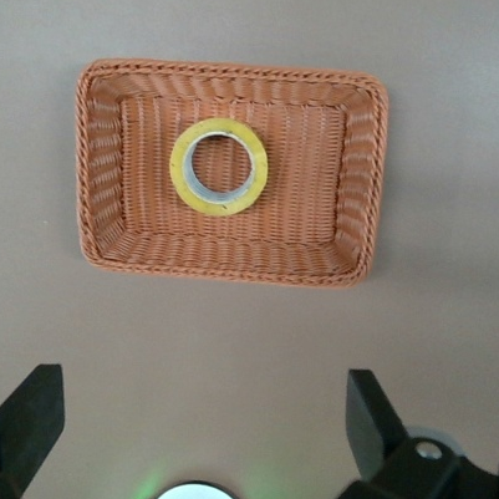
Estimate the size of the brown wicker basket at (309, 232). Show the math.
Actual size: about 34.4 cm
Edge pixels: (78, 163), (381, 181)
Size in the image = sqrt((381 - 78)^2 + (181 - 163)^2) = 304 px
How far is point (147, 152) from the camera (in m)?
0.60
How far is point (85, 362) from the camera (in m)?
0.67
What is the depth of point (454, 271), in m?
0.62
